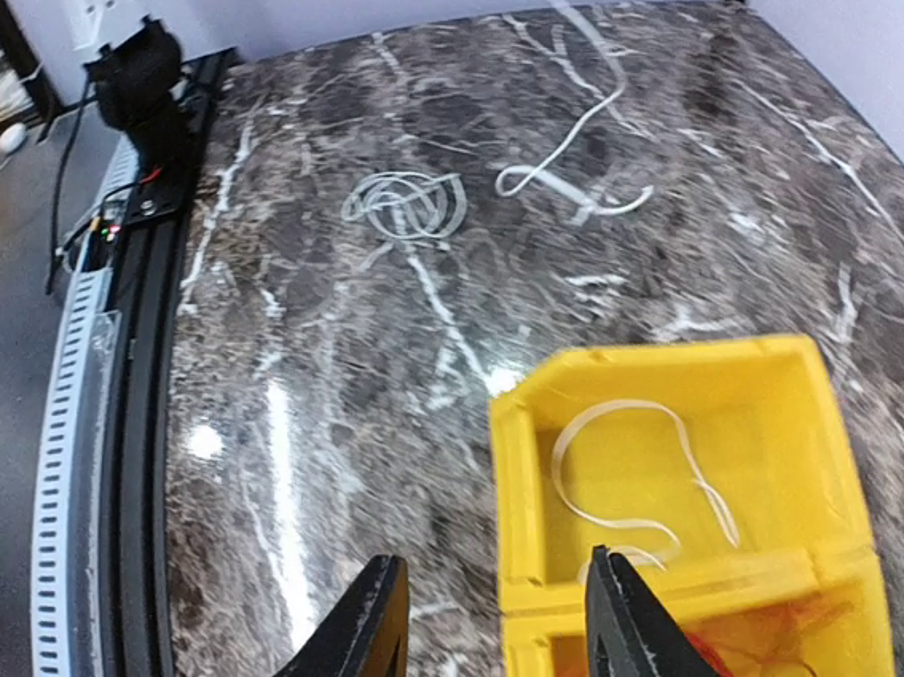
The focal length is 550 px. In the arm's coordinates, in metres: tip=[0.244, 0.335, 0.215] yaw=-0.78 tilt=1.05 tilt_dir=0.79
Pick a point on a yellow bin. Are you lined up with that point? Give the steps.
Yellow bin: at (756, 403)
Where the gripper would land, going straight down: (498, 611)
Error right in the image ≈ 0.159 m
Error up in the image ≈ 0.112 m
Image right, in the arm's axes = (cos(yaw), sin(yaw)) = (cos(-0.78), sin(-0.78)) = (0.711, -0.703)
Image up, in the arm's axes = (-sin(yaw), cos(yaw)) = (0.703, 0.711)
Move = error right × image right + error up × image up = 0.159 × (0.711, -0.703) + 0.112 × (0.703, 0.711) = (0.192, -0.032) m
New position = tip + move = (0.244, 0.335) + (0.192, -0.032) = (0.436, 0.303) m
Length of the move = √(0.192² + (-0.032)²) = 0.195 m
Lined up (within 0.02 m)? 0.195 ≥ 0.02, so no
